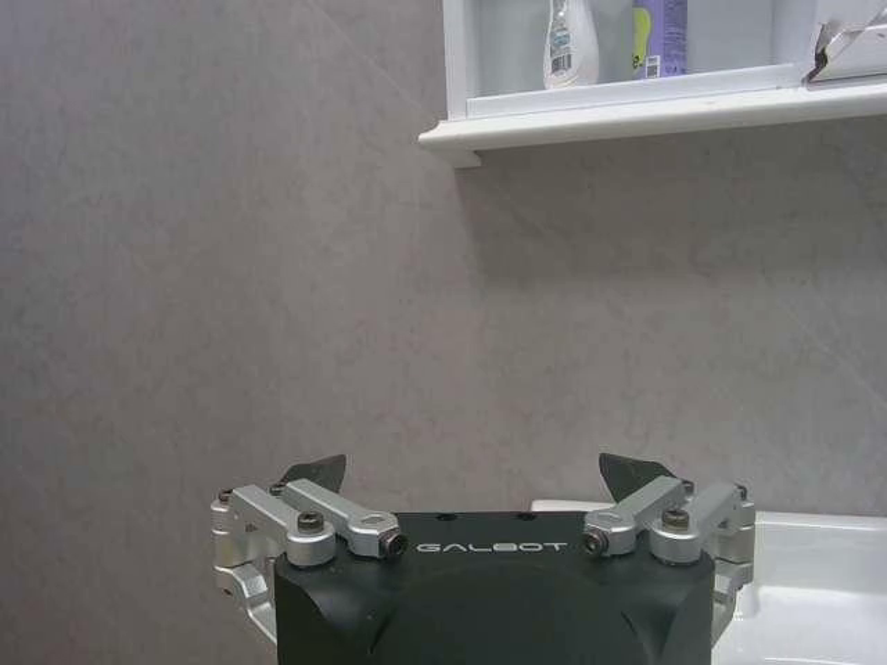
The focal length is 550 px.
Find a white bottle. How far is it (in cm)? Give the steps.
Position in the image: (571, 42)
Endpoints: (546, 44), (598, 44)
Size in pixels = 598 - 546 = 52 px
Physical size ≈ 4.2 cm
Depth = focal length · physical size / size in pixels = 550 · 4.2 / 52 = 44.4 cm
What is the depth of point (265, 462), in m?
0.689
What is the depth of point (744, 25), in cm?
48.9
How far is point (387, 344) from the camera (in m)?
0.625
